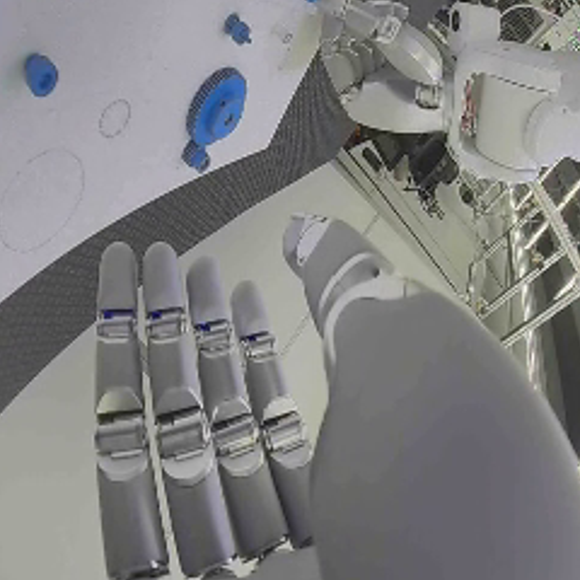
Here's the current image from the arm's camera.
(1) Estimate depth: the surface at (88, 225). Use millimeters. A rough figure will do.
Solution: 255
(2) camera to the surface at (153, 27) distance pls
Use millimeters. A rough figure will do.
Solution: 179
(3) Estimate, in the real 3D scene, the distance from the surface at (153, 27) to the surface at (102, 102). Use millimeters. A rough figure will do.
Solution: 48
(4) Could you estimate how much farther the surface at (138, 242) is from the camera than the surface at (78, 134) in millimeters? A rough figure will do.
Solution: 156
